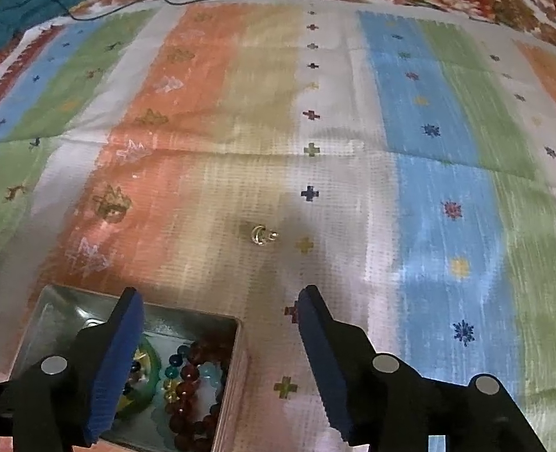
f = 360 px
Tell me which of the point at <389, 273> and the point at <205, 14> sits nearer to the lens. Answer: point at <389, 273>
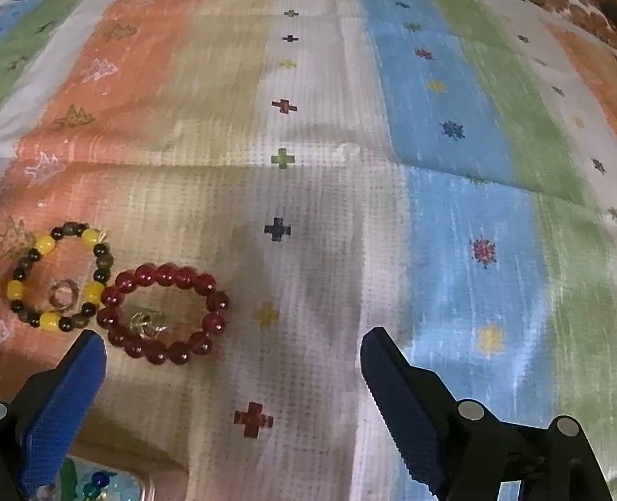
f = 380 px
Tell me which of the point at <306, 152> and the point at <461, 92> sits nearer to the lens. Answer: point at <306, 152>
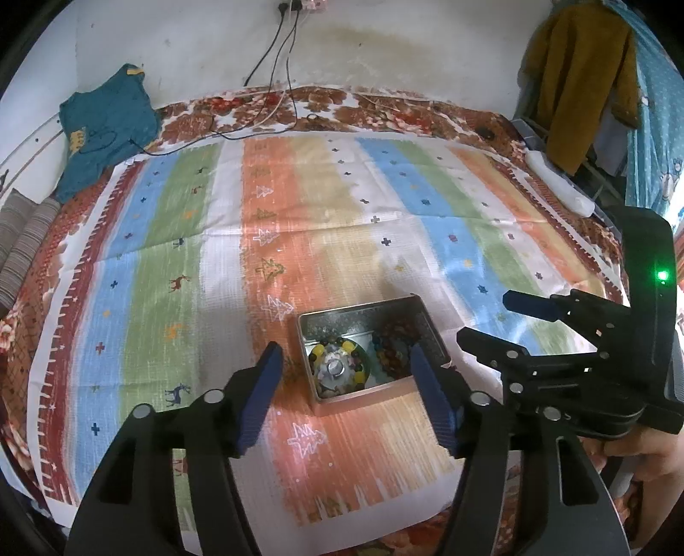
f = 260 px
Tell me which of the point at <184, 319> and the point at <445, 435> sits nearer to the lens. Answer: point at <445, 435>
